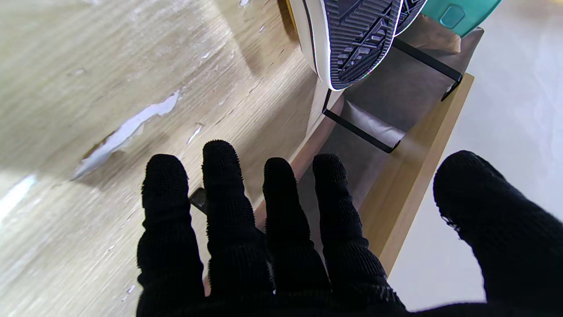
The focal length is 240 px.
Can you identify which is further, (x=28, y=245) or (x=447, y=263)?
(x=447, y=263)

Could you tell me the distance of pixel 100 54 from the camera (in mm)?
81

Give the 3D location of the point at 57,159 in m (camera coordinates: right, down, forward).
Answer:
(-0.085, 0.001, 0.088)

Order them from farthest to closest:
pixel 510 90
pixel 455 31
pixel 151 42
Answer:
pixel 510 90 > pixel 455 31 > pixel 151 42

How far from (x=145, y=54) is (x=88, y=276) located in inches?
5.40

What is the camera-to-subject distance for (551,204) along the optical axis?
44.8 centimetres

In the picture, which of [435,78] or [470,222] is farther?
[435,78]

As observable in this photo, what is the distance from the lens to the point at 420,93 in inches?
22.23

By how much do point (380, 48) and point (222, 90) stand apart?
0.391ft

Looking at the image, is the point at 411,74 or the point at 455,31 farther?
the point at 411,74

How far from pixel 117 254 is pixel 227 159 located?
11.8 centimetres

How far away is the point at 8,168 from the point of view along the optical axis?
0.07 metres

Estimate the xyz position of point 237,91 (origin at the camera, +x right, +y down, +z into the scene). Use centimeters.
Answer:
(-3.5, -4.6, 17.1)

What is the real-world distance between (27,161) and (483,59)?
824 mm

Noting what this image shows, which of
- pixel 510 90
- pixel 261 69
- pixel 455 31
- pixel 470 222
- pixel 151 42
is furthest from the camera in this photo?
pixel 510 90

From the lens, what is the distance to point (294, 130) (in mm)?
379

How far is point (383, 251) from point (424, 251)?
0.997 ft

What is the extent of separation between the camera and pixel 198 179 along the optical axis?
19.2 centimetres

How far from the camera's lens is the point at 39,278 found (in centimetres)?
11.0

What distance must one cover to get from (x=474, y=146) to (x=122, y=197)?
0.62 metres

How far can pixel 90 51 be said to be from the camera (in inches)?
3.06

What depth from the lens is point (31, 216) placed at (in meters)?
0.09

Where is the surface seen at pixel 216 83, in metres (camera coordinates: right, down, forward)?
(-0.043, -0.044, 0.145)
